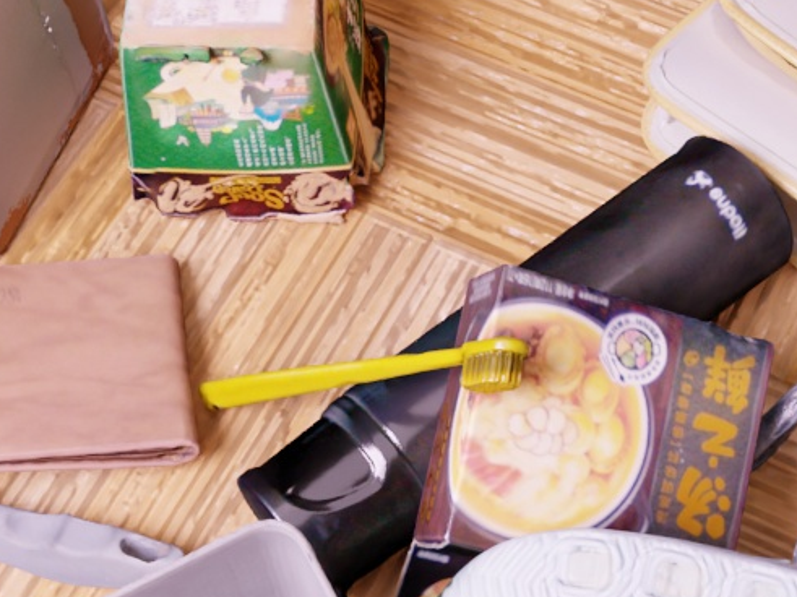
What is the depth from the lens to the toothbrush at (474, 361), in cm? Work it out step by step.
Edge pixels: (202, 383), (523, 363)
Real size parallel to the image plane ~ 12.0 cm
Apparent size = sqrt((523 - 202)**2 + (383 - 363)**2) = 322 px
Focal length ~ 1490 px
Distance = focal length * real size / apparent size = 1490 * 12.0 / 322 = 55.5 cm
